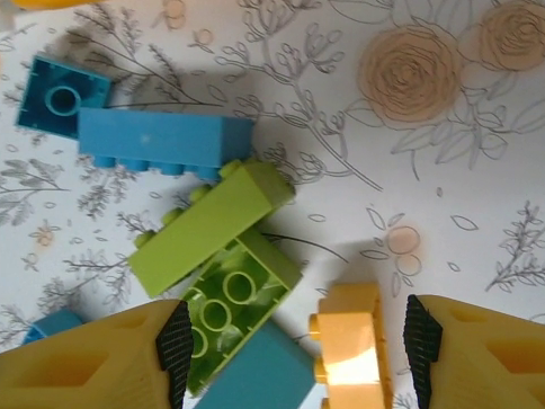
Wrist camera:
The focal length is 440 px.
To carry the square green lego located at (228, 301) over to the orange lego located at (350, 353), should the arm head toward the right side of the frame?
Yes.

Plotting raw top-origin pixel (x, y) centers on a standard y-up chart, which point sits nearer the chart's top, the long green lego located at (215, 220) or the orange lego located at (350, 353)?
The orange lego.

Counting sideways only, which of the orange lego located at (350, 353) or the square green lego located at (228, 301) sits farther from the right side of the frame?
The square green lego.

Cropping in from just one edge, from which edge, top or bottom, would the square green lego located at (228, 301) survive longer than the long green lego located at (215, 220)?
Top.

